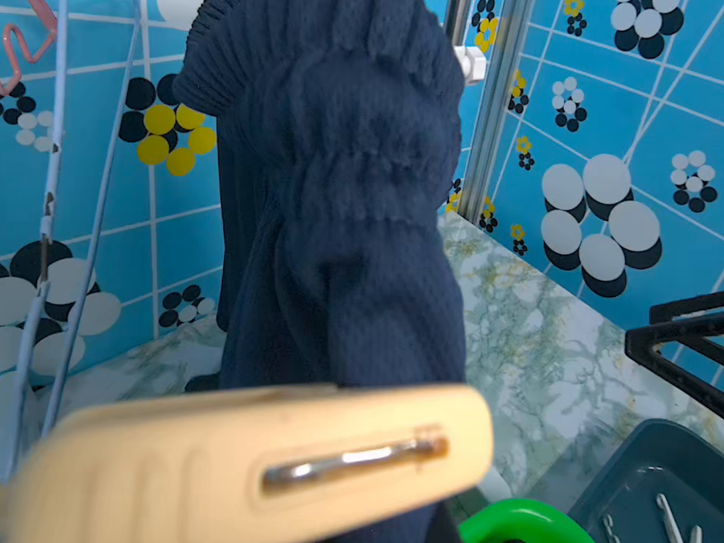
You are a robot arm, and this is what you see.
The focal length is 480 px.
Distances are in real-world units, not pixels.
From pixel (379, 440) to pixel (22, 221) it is 0.544 meters.
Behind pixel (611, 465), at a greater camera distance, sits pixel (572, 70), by 0.210 meters.
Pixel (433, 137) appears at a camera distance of 0.078 meters.
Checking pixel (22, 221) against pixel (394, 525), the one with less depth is pixel (394, 525).
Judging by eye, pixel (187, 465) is 0.056 meters from the camera.
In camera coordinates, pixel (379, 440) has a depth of 0.067 meters.
